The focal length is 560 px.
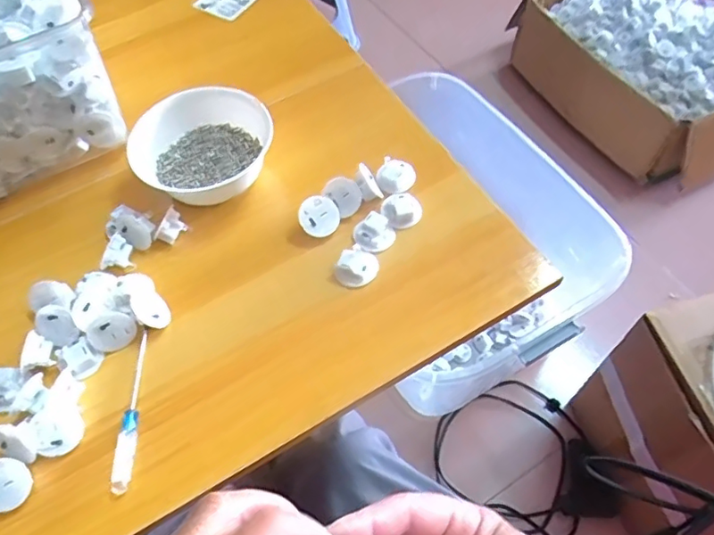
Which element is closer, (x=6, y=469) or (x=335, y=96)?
(x=6, y=469)

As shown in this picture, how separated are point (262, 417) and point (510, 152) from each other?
581 mm

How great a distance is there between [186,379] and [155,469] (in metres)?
0.064

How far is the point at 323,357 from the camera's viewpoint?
1.404ft

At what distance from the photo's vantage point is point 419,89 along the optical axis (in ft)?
2.923

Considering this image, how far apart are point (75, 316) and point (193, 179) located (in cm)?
14.8

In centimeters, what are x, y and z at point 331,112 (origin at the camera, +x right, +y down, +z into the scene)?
(-2.3, -14.3, 52.2)

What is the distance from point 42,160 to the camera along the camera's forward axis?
0.485 meters

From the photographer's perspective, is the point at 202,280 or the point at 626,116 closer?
the point at 202,280

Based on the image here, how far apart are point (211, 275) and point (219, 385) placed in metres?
0.090

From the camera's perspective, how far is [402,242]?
45.7 centimetres

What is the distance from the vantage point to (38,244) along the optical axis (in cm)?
49.2

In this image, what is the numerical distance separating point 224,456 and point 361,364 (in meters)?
0.116

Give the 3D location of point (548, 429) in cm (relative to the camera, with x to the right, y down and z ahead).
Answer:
(28.4, 24.0, 83.7)

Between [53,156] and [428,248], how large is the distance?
0.330 m

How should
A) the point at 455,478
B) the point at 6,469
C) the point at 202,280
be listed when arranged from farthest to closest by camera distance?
the point at 455,478, the point at 202,280, the point at 6,469

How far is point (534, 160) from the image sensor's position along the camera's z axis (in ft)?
2.609

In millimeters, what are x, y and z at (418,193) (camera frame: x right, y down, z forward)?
(51, -62, 476)

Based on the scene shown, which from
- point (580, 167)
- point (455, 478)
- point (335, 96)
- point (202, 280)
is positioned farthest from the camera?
point (580, 167)

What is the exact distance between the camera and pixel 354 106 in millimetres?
522

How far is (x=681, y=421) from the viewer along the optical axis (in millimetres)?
570

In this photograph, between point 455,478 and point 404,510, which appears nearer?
point 404,510

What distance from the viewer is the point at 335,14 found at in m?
1.119
